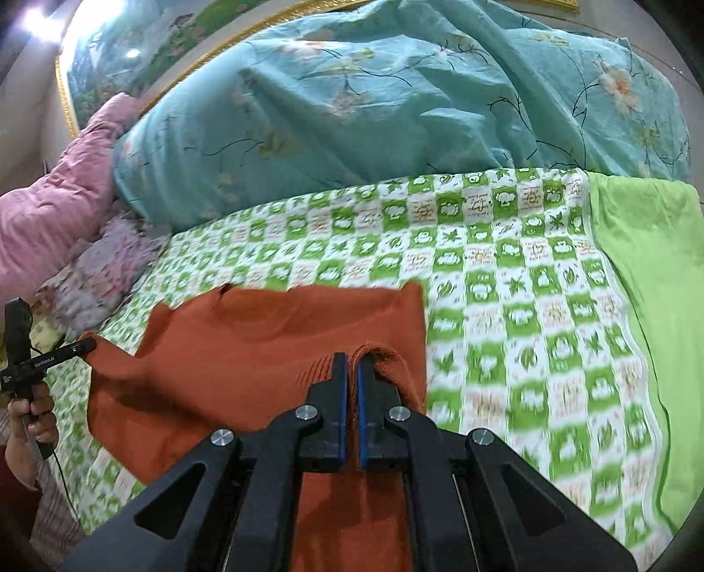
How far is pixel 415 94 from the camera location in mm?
290

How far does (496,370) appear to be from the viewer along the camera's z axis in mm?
209

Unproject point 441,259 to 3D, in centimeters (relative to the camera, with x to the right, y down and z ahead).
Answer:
(11.4, -4.0, 32.0)

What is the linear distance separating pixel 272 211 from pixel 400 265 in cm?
25.1

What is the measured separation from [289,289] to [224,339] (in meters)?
0.114

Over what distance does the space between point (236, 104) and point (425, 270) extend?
40.1 cm

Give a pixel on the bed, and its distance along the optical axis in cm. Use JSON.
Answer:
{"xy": [505, 273], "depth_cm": 27.6}

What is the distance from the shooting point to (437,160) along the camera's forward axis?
349mm

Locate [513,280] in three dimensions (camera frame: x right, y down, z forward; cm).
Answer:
(18.5, -1.3, 26.7)

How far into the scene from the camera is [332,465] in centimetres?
6.4

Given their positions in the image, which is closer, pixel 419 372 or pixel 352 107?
pixel 419 372

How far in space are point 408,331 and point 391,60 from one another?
0.364 meters

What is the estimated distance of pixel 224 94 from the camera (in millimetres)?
335

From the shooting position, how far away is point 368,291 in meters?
0.319

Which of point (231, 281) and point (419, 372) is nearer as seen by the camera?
point (419, 372)

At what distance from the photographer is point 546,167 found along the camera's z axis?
29.0cm

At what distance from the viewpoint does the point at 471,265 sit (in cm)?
29.9

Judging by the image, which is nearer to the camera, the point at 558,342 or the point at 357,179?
the point at 558,342
